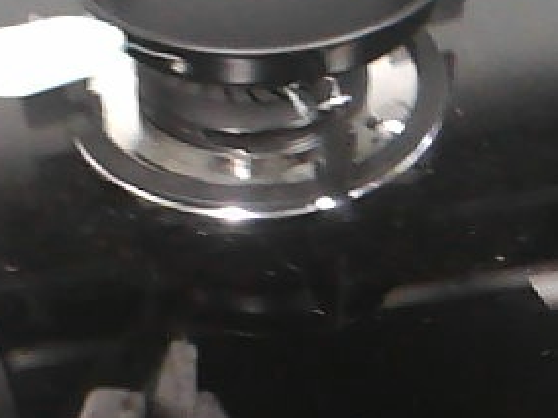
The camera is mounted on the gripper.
Find the real distance, not the image one, between the point at (28,183) and the point at (16,201). Report lengths in metres. Just the number.

0.012

The point at (386,14) — depth? Report lengths in metres. Just the number.

0.406

distance the point at (411,191) and the point at (105,220)
Report lengths in metres. Just the number.

0.132

distance from camera to the point at (28,183)? Report lengths in metres. Just the number.

0.429

how far away is the point at (462,401) from the point at (313,95)
Report lengths in metres. Just the number.

0.129

How far from the camera would you say the point at (105,220) is? Report lengths in metres. Just the number.

0.411

